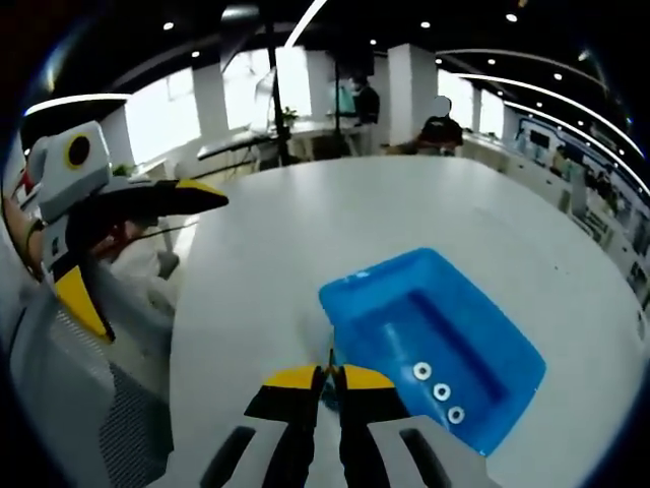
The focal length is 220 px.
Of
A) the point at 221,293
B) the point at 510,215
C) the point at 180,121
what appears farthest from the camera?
the point at 180,121

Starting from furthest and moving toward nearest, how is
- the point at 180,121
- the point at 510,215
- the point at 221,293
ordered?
1. the point at 180,121
2. the point at 510,215
3. the point at 221,293

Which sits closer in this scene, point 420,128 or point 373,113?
point 373,113

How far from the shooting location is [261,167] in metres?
1.94

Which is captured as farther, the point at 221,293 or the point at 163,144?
the point at 163,144

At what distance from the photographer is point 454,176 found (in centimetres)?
57.1

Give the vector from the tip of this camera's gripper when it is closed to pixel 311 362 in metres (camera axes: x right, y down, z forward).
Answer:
(-0.018, 0.025, 0.045)

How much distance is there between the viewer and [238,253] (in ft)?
0.97

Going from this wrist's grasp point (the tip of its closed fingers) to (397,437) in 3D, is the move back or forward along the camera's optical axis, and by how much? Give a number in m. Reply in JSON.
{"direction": "back", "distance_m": 0.081}

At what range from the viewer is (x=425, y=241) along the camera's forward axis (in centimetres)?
29.8

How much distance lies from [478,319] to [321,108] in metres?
4.44

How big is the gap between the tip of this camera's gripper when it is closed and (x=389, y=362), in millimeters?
66

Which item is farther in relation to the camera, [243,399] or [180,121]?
[180,121]

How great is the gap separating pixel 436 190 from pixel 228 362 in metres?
0.53

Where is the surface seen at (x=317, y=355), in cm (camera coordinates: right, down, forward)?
(-0.9, 8.2, 17.6)

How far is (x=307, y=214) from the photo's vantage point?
376 mm

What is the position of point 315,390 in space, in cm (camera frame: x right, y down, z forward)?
(-0.5, 5.4, 7.8)

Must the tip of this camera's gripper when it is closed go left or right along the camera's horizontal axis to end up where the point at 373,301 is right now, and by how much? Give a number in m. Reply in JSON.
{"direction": "right", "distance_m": 0.039}

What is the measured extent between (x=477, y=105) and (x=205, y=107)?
625.9cm

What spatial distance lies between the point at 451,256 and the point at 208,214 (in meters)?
0.47

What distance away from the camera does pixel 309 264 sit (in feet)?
0.88

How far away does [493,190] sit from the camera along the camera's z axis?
494mm

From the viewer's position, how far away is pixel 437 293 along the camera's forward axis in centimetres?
19.6

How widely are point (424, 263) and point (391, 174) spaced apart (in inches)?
17.05

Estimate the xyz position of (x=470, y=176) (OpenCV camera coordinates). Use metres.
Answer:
(0.502, -0.297, 0.589)

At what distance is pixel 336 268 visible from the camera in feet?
0.86

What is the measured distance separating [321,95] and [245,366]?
4.49m
